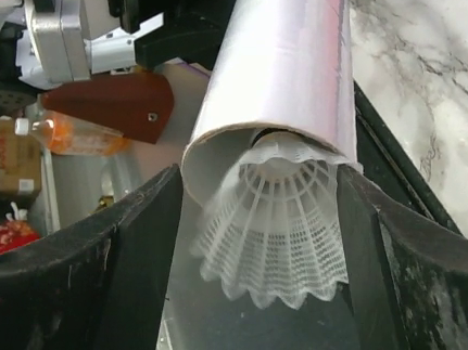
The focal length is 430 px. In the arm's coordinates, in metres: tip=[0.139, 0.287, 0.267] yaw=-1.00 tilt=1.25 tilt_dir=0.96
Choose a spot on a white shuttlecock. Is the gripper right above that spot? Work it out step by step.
White shuttlecock: at (274, 235)
Where the gripper would land: (315, 177)
Gap right in the image ~ -0.018 m
Gap up in the image ~ -0.023 m
Image right, in the arm's axes = (cos(yaw), sin(yaw)) = (cos(-1.00), sin(-1.00)) = (0.540, -0.841)
Image up, in the arm's axes = (-sin(yaw), cos(yaw)) = (0.841, 0.540)
Move = gap right * image right + gap up * image up = -0.018 * (0.540, -0.841) + (-0.023) * (0.841, 0.540) = (-0.029, 0.003) m
Goal = tip + move = (0.139, 0.287) + (-0.029, 0.003) = (0.110, 0.290) m
Distance to move = sqrt((-0.029)**2 + 0.003**2) = 0.029 m
Lined up (within 0.02 m)? 0.029 >= 0.02, so no
